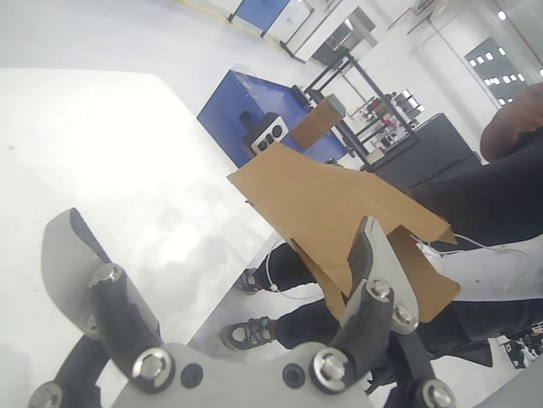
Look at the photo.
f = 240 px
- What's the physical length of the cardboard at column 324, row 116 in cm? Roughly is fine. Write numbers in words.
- Fifteen centimetres.
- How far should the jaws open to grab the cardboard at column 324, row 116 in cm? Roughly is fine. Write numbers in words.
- Nine centimetres.
